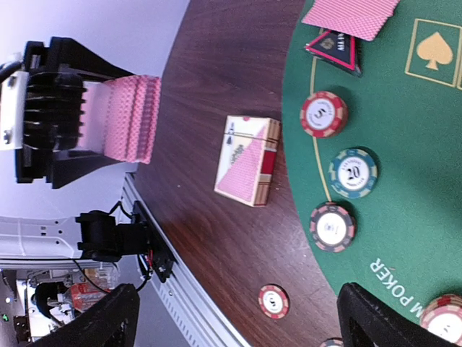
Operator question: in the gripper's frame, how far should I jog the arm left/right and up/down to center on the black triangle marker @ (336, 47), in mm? It's 90 mm to the right and 114 mm up in the gripper's frame.
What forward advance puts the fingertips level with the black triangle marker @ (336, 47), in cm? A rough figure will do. Approximately 16 cm.
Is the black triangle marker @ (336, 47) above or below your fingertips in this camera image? The black triangle marker @ (336, 47) appears above the fingertips in the camera image.
